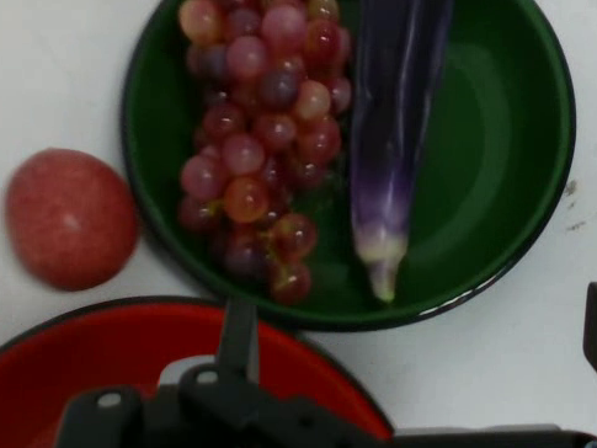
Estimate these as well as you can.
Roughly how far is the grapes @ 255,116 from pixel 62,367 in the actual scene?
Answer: 143 millimetres
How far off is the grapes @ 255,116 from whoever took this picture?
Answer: 346 millimetres
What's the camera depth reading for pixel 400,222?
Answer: 342 millimetres
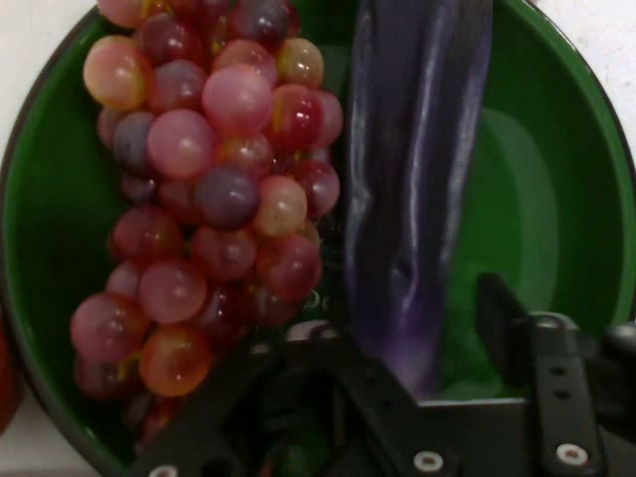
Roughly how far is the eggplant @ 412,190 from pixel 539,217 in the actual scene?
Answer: 73 millimetres
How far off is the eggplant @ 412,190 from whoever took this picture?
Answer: 189 millimetres
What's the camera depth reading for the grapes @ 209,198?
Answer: 171 millimetres
